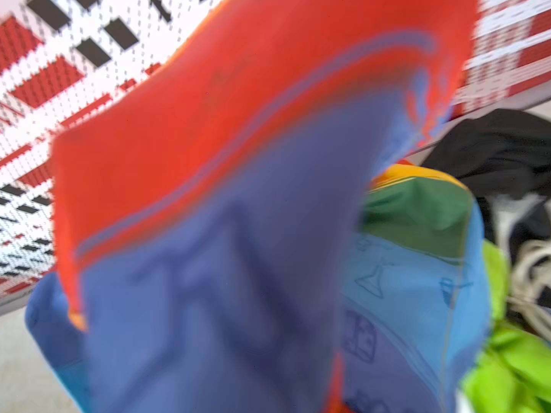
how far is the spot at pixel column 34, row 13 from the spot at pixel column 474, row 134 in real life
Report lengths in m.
Around 0.403 meters.
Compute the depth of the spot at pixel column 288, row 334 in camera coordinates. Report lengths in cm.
Looks like 10.4 centimeters.
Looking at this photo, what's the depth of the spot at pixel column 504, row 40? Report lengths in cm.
It's about 27.3 centimeters away.
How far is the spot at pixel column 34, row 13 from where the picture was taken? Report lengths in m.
0.187 meters from the camera.
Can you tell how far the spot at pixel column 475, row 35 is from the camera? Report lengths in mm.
Depth: 266 millimeters.
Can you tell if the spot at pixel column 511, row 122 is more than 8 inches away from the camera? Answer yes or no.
yes
